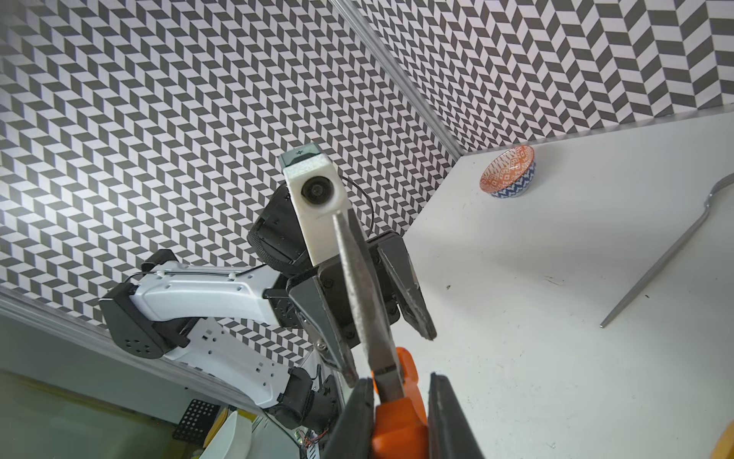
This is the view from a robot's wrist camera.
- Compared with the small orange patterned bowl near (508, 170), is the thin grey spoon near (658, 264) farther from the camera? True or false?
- False
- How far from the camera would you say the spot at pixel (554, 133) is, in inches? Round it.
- The depth is 21 in.
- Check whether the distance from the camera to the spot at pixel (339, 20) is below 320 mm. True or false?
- False
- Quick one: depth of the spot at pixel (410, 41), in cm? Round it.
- 62 cm, roughly.
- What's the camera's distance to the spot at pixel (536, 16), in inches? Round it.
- It's 16 in away.
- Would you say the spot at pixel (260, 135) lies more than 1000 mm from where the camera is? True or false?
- False
